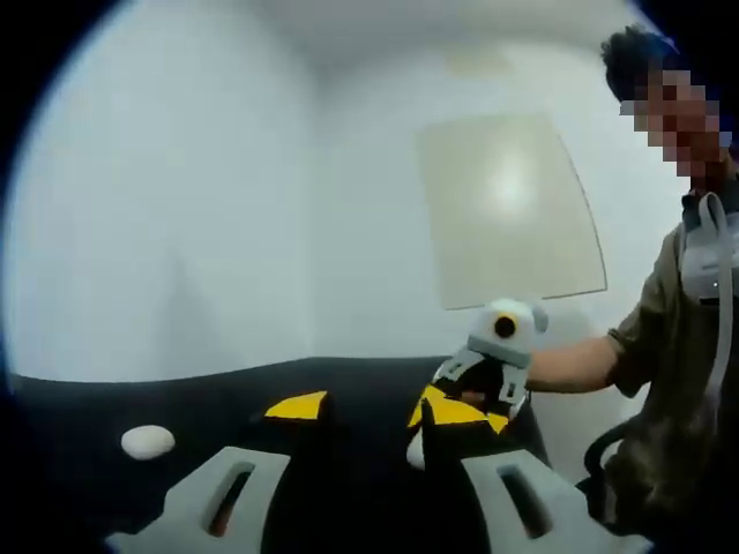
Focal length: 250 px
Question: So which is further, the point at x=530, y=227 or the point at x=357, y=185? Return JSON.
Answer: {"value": "point at x=357, y=185"}

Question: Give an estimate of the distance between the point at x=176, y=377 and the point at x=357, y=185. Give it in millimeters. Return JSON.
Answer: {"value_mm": 911}

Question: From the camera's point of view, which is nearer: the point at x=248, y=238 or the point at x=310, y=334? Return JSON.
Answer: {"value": "point at x=248, y=238"}

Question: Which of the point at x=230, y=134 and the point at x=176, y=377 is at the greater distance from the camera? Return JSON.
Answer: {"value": "point at x=230, y=134"}

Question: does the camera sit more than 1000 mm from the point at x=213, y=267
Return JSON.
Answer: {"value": false}

